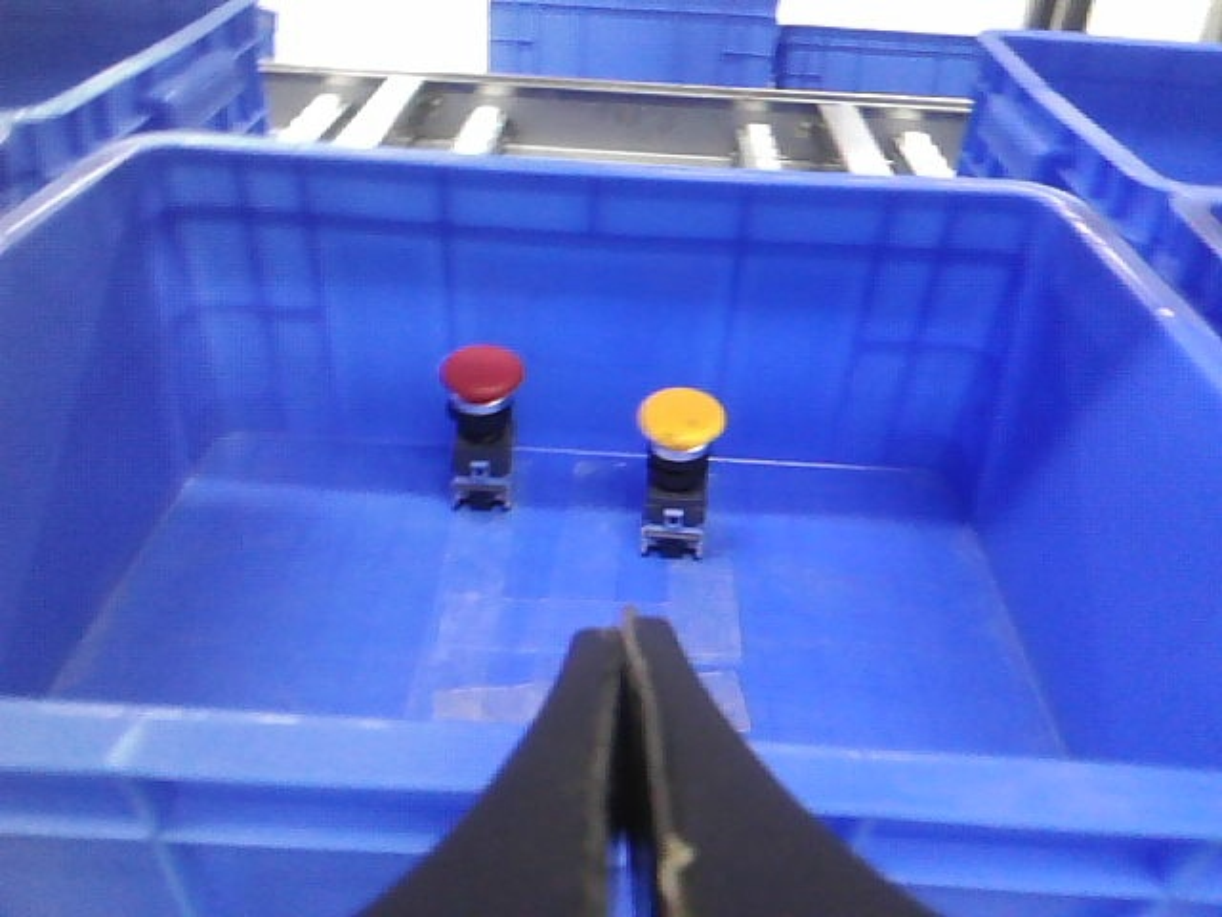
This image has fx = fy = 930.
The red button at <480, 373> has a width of four centimetres.
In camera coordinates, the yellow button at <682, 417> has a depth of thirty-nine centimetres.
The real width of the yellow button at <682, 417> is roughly four centimetres.
